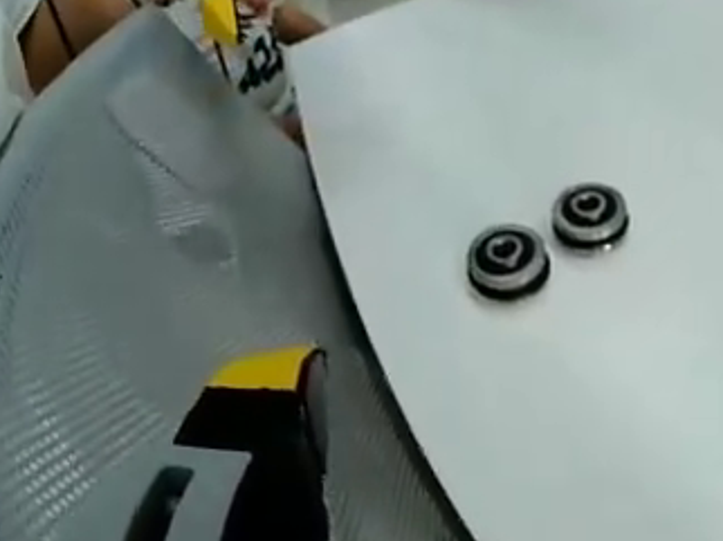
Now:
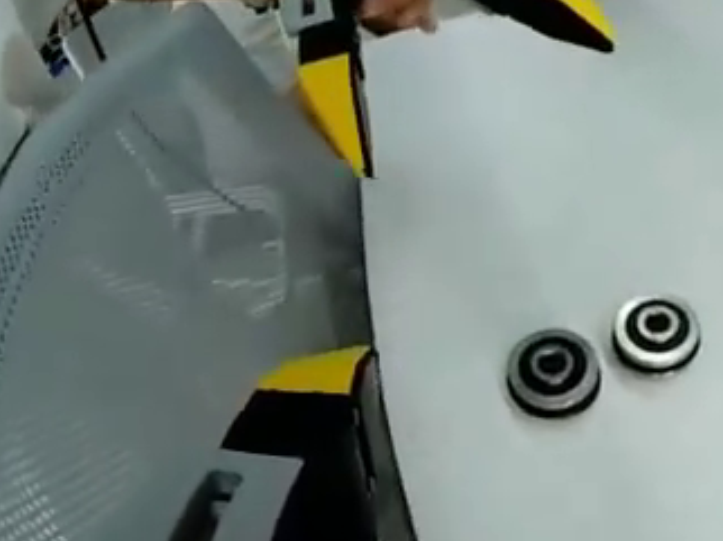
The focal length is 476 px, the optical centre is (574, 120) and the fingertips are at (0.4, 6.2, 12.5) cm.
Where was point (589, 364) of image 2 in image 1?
[536, 247]
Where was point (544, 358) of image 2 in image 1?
[497, 246]
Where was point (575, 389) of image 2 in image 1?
[527, 268]
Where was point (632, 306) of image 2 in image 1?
[565, 195]
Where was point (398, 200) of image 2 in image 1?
[345, 156]
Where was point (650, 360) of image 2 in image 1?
[586, 235]
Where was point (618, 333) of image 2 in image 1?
[556, 217]
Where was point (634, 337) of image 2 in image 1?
[570, 218]
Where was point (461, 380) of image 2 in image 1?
[425, 279]
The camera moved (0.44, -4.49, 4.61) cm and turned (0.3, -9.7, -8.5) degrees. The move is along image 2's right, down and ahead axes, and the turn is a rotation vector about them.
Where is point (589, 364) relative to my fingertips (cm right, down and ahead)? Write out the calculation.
Same point in image 1: (536, 247)
Lens distortion: too large to triangulate
Depth ≈ 19.0 cm
Right of the camera ≈ 0.7 cm
Down from the camera ≈ 10.8 cm
From the fingertips = (right, down, depth) − fingertips = (0.7, 10.8, 19.0) − (0.4, 6.2, 12.5) = (0.3, 4.6, 6.5) cm
Is that point where the fingertips would close? no
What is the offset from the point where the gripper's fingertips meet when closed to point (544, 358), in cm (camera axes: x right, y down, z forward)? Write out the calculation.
Same point in image 1: (497, 246)
Lens distortion: too large to triangulate
Depth ≈ 19.5 cm
Right of the camera ≈ -1.3 cm
Down from the camera ≈ 10.7 cm
From the fingertips = (right, down, depth) − fingertips = (-1.3, 10.7, 19.5) − (0.4, 6.2, 12.5) = (-1.7, 4.5, 7.0) cm
Is that point where the fingertips would close? no
